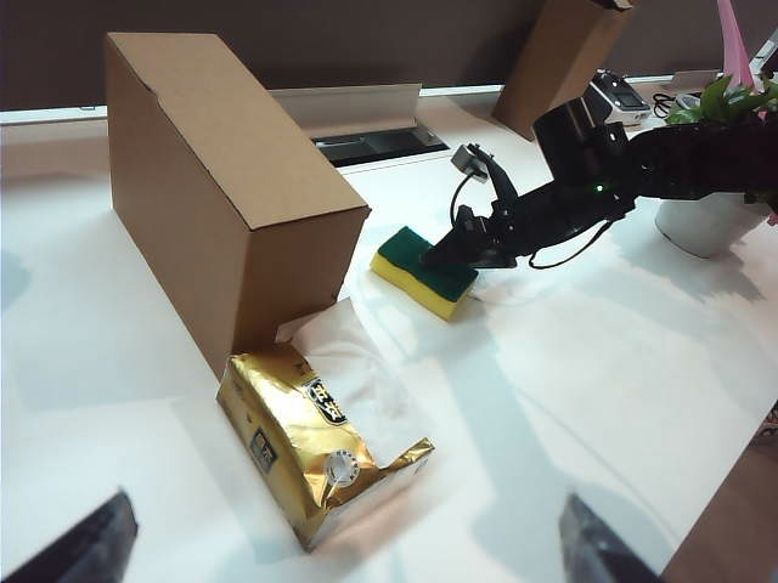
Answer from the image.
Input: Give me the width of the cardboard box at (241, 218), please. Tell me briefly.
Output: Close to 10.1 inches.
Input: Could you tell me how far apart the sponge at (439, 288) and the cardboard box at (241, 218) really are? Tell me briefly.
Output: Approximately 11.3 inches.
